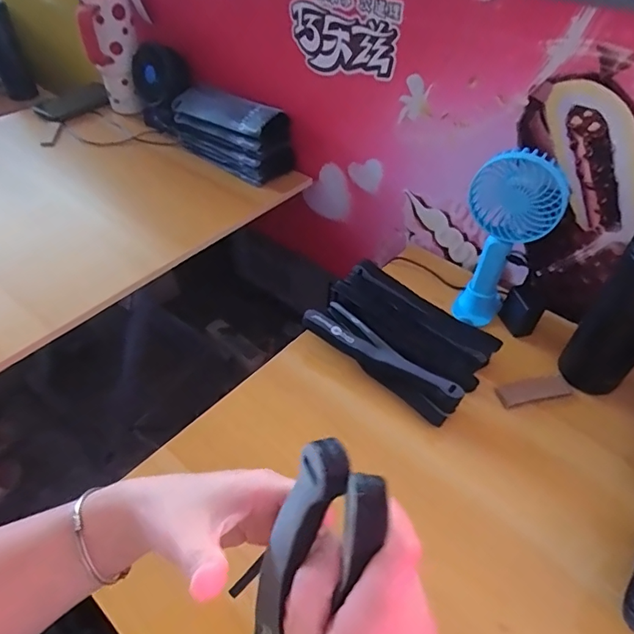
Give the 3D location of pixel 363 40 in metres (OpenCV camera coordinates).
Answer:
(0.067, -0.400, 0.676)

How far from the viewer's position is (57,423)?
1.12m

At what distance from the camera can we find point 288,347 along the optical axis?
1.915 ft

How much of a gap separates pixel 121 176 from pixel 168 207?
0.14m

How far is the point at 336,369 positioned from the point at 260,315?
2.433 feet

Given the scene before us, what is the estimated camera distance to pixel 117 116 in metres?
1.04

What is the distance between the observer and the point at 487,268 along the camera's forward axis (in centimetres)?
59.9

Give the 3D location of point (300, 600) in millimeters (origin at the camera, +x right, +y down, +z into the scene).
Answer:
(-8, 140, 231)

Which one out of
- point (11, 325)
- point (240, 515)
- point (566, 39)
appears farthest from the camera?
point (11, 325)

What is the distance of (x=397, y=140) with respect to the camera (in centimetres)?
70.2

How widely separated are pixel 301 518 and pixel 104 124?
3.527 ft

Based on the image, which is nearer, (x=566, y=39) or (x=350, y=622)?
(x=350, y=622)

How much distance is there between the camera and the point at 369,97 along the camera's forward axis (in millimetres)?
716

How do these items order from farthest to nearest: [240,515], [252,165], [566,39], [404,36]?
[252,165]
[404,36]
[566,39]
[240,515]

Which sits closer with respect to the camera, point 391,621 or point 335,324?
point 391,621

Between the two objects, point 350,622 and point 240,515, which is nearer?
point 350,622

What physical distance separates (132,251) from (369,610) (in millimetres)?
712

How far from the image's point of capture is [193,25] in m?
1.02

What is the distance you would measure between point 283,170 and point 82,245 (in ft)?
1.22

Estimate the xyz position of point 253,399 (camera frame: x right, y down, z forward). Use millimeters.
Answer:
(-74, 96, 544)

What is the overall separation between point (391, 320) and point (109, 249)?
50.3cm

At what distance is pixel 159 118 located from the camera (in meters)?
0.96

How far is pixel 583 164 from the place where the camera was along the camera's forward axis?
21.84 inches
